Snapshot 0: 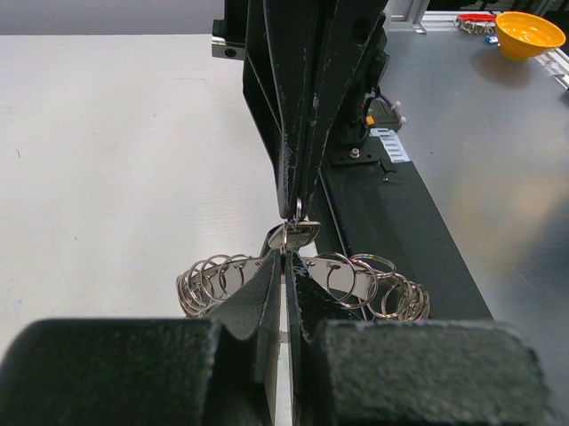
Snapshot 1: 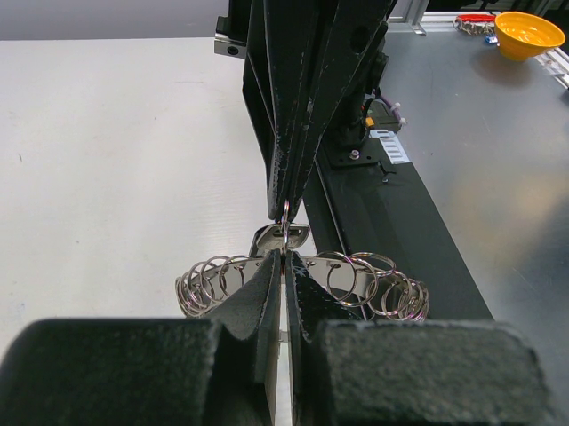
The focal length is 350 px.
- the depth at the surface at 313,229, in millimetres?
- Approx. 421 millimeters
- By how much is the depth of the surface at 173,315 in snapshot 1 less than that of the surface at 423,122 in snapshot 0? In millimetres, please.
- 204 millimeters
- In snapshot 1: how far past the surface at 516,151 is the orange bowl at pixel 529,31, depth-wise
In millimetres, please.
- Approx. 172 millimeters
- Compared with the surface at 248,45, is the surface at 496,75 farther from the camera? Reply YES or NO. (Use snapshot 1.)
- YES
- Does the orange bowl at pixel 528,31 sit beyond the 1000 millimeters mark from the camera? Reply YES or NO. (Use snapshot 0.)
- NO
